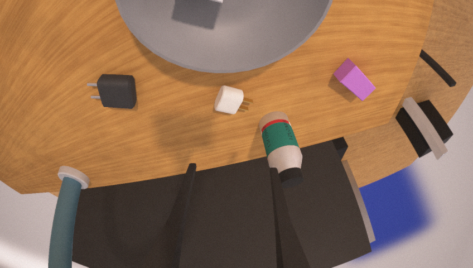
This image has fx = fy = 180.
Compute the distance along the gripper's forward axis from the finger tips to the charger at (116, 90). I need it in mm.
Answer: The charger at (116, 90): 49 mm.
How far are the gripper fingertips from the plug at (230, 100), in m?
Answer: The plug at (230, 100) is 0.079 m away.
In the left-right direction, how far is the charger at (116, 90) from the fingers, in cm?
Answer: About 12.5 cm to the left.
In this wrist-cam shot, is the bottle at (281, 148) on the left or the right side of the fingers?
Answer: That's right.
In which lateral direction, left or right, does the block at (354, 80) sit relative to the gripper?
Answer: Right, that's it.
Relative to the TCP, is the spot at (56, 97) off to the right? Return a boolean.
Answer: False
